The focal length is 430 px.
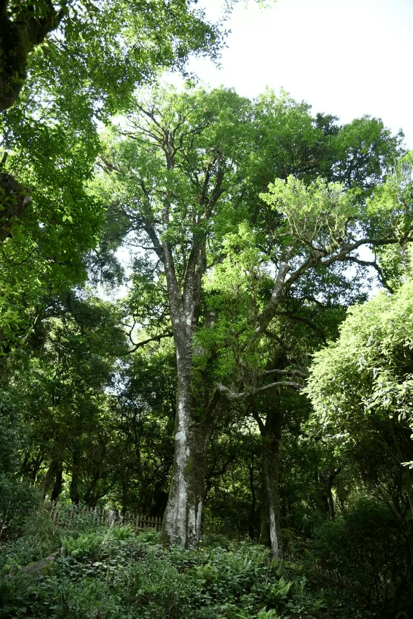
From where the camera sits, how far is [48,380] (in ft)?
61.6

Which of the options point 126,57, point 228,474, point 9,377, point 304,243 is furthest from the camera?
point 228,474

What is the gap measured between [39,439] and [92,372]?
11.3 ft

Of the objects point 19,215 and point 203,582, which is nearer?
point 19,215

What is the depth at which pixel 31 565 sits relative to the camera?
6.98 m

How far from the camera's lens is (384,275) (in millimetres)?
12578

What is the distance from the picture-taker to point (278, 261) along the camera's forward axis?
1467 centimetres

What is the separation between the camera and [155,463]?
70.0 ft

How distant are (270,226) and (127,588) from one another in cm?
1146

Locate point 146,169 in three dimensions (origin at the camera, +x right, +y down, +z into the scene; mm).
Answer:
(-1816, -4215, 12945)

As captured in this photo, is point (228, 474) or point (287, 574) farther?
point (228, 474)

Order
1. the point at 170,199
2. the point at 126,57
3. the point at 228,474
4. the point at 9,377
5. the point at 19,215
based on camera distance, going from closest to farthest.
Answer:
1. the point at 19,215
2. the point at 126,57
3. the point at 170,199
4. the point at 9,377
5. the point at 228,474

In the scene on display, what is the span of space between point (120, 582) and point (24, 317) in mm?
6798

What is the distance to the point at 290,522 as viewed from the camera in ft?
67.3

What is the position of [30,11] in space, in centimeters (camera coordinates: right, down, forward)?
(-162, -274, 396)

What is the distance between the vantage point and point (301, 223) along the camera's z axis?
1143 centimetres

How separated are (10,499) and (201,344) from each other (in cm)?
630

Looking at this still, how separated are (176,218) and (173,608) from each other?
11.0 m

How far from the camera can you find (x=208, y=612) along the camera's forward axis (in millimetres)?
5578

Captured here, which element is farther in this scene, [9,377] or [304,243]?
[9,377]

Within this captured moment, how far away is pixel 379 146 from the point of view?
14.1 meters

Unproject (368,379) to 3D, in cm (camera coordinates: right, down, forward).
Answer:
(269, 117, 714)

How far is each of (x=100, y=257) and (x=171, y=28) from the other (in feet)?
35.2
